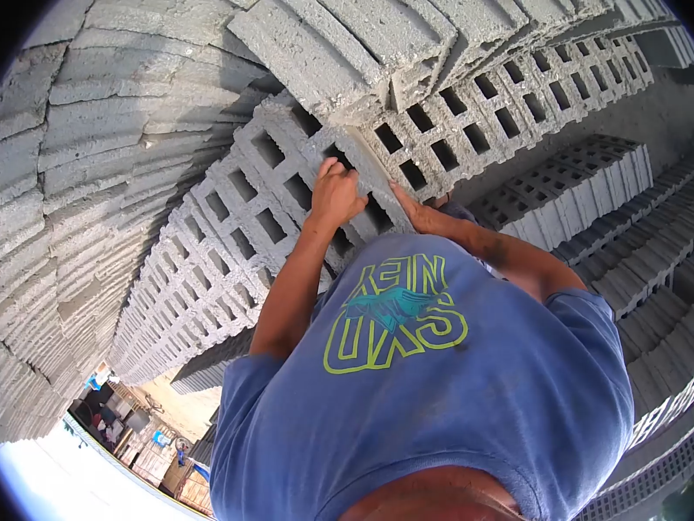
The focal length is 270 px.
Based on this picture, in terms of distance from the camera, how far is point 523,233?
809 mm

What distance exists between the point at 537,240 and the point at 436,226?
0.635 meters

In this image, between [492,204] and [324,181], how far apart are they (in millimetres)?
896

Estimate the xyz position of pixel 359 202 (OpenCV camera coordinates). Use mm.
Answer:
(21, -103, 467)

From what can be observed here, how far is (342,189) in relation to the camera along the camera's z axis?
441 mm

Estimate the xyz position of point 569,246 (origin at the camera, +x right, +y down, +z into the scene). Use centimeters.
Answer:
(104.8, -8.6, 93.8)

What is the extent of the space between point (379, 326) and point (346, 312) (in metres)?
0.044

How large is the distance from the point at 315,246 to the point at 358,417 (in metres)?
0.305

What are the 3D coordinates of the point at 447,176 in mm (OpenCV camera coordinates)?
(248, -213, 613)

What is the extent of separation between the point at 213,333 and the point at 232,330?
105mm

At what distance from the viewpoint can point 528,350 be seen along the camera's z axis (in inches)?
6.18

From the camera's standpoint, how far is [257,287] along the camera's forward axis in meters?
0.653

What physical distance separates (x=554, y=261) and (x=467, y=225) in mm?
179

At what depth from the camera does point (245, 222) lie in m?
0.579

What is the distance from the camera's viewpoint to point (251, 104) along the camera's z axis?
553 millimetres

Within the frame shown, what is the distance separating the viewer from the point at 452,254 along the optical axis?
359 millimetres

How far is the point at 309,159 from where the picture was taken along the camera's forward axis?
0.475 m

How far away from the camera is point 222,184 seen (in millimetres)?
545
